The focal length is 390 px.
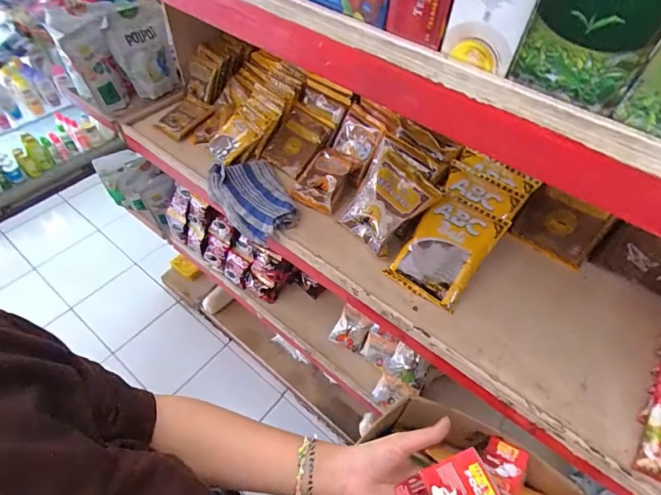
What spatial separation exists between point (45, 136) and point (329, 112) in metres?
1.995

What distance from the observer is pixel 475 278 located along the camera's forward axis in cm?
67.7

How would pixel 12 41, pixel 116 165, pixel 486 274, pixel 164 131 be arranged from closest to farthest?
pixel 486 274 → pixel 164 131 → pixel 116 165 → pixel 12 41

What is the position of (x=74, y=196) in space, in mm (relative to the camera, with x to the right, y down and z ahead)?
(-1420, -283, 2183)

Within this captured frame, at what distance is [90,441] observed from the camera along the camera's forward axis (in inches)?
9.17

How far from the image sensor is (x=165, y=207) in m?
1.202

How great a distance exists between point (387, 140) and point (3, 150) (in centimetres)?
223.1

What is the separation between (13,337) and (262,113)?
0.725 meters

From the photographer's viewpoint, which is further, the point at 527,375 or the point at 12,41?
the point at 12,41

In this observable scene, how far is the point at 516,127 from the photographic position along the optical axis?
0.332m

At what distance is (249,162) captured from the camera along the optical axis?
875 mm

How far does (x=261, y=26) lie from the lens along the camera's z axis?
459mm

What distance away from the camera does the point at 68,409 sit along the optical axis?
23.0cm

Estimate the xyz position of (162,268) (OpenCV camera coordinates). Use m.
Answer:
(-0.759, 0.094, 1.780)

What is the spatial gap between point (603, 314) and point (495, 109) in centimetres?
50.7

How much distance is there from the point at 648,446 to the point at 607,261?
30.7cm

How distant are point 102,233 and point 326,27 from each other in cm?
211.1

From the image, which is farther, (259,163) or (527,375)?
(259,163)

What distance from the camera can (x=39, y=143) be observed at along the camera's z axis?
83.28 inches

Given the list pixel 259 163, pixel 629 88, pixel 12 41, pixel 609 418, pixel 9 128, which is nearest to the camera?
pixel 629 88

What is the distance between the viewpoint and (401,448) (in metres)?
0.401

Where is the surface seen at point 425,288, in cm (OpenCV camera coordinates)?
(16.0, 6.8, 66.4)

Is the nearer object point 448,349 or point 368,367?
point 448,349
